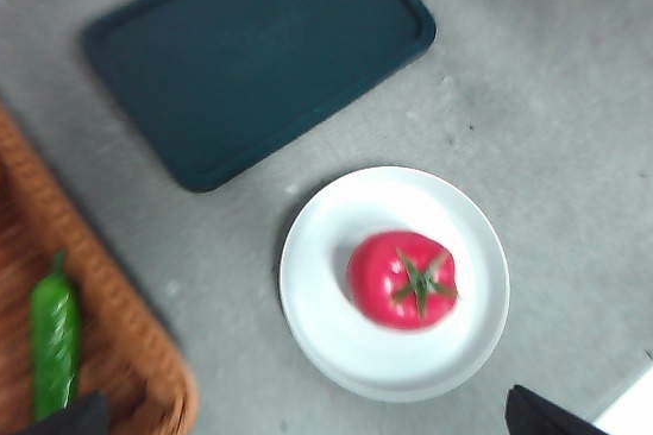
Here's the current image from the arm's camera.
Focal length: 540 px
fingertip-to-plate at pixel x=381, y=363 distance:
31.2 cm
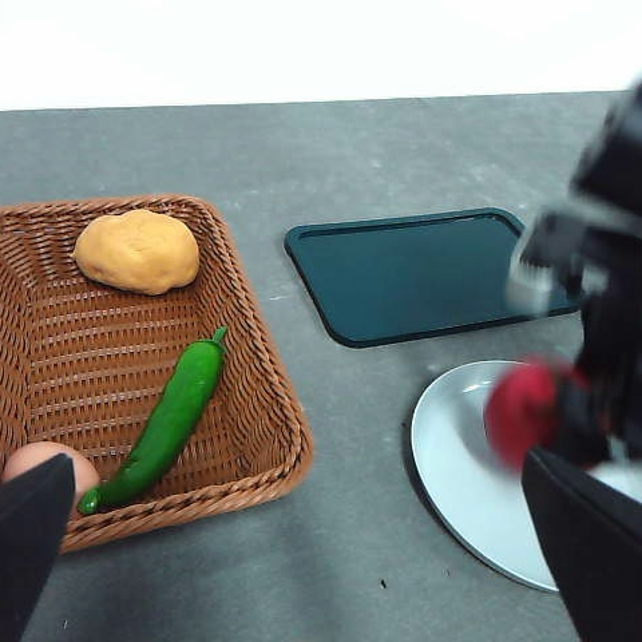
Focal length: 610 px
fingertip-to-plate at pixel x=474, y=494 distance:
33.0 cm
